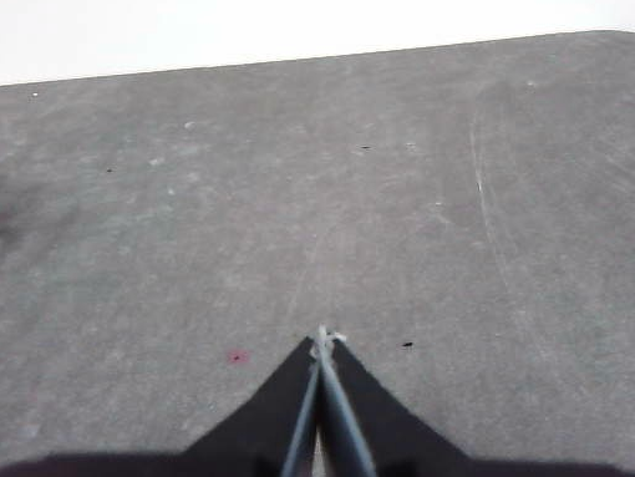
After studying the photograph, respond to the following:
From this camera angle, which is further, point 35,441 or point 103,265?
point 103,265

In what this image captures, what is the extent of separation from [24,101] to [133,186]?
1.004ft

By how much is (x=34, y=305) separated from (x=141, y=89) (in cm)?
40.2

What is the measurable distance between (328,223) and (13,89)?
53.7 centimetres

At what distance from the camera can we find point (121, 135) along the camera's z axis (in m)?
0.561

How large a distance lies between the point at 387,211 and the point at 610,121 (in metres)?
0.238

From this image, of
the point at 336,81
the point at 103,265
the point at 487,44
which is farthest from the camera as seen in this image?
the point at 487,44

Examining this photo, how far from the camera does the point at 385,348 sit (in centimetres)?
29.2

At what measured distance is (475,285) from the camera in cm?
32.6

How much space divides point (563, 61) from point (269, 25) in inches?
13.60

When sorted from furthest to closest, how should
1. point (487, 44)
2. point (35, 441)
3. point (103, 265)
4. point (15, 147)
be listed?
point (487, 44) > point (15, 147) > point (103, 265) > point (35, 441)

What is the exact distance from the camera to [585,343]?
0.283 metres

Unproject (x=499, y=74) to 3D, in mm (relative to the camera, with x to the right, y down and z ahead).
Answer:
(200, -181, 616)

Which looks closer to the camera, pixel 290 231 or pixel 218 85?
pixel 290 231

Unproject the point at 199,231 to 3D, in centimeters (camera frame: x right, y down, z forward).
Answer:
(-8.4, -0.5, 40.1)

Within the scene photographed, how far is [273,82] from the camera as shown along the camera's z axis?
26.15 inches

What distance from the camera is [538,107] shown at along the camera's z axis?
1.735 feet

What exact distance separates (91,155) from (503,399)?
42.8 centimetres

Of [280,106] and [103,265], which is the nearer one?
[103,265]

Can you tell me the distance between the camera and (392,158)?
1.545 feet

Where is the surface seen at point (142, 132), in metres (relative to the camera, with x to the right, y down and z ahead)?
(-0.174, -0.105, 0.563)

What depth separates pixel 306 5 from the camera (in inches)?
26.68

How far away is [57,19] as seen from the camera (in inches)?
26.82
